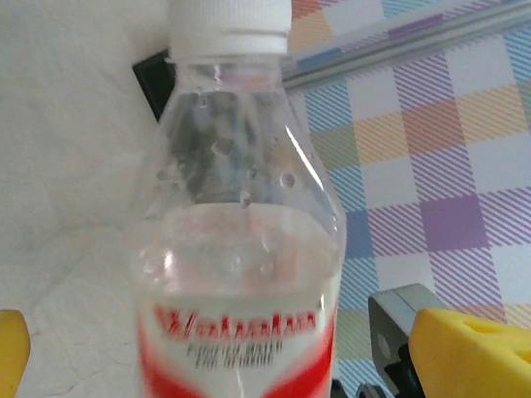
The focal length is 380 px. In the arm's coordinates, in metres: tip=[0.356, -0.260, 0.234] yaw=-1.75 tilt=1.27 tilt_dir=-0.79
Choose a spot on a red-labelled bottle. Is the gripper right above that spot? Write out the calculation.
Red-labelled bottle: pixel (240, 244)
Spot straight below the gripper: (218, 331)
Offset right in the image ≈ -0.013 m, ignoring height (the point only appears right of the landing spot because of the viewpoint)
Offset up in the image ≈ 0.017 m
Image right, in the arm's axes = (cos(yaw), sin(yaw)) = (cos(-1.75), sin(-1.75)) = (-0.178, -0.984)
Image up, in the arm's axes = (-sin(yaw), cos(yaw)) = (0.984, -0.178)
Move = offset right × image right + offset up × image up = -0.013 × (-0.178, -0.984) + 0.017 × (0.984, -0.178) = (0.019, 0.010) m
New position = tip + move = (0.356, -0.260) + (0.019, 0.010) = (0.375, -0.250) m
Length of the move = √(0.019² + 0.010²) = 0.021 m
Lined up (within 0.02 m)? 0.021 ≥ 0.02, so no
